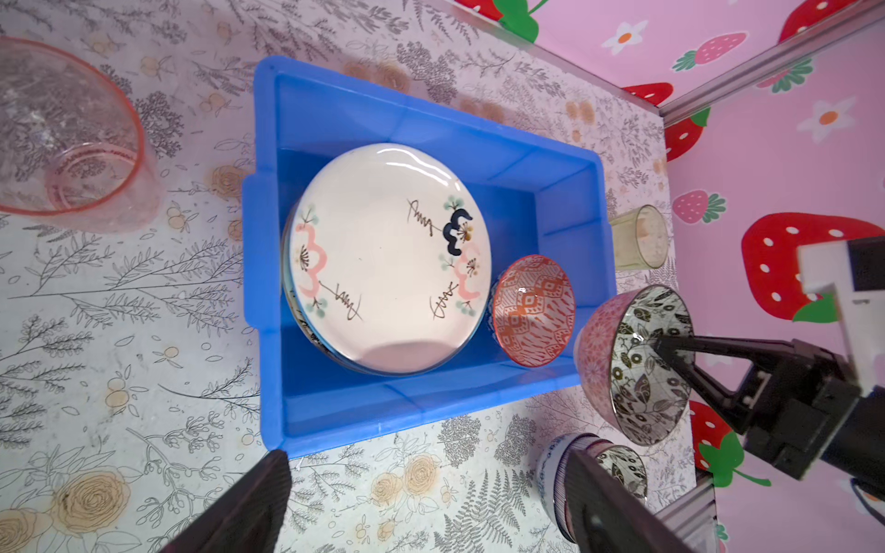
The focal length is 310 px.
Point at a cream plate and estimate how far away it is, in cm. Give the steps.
Pixel: (388, 237)
Endpoints: (292, 281), (488, 237)
Apparent size = √((488 - 292)² + (281 - 237)²) = 201 px
Actual size ≈ 19.9 cm
Distance = focal length · actual size / apparent size = 310 · 19.9 / 201 = 30.7 cm
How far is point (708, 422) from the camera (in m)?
0.645
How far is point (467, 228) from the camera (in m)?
0.333
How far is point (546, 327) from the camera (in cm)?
36.5
